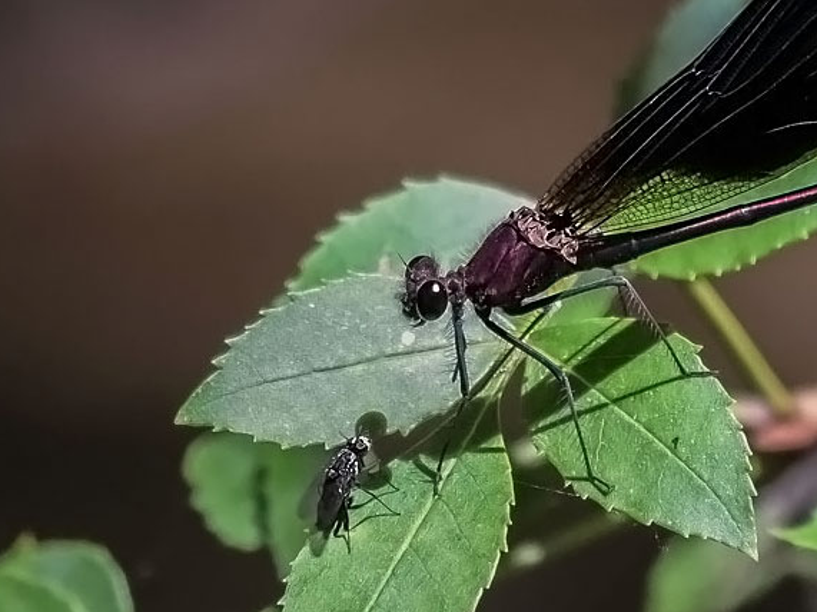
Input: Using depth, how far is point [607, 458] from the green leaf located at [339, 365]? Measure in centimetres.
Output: 1.7cm.
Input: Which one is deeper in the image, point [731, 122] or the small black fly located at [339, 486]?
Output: Point [731, 122].
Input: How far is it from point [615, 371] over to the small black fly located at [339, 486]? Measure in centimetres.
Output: 1.7cm.
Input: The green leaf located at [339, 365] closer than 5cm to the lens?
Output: No.
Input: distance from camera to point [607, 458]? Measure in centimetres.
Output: 12.5cm.
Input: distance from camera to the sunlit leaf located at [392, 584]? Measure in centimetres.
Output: 12.2cm.
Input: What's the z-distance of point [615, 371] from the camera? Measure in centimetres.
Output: 12.8cm.
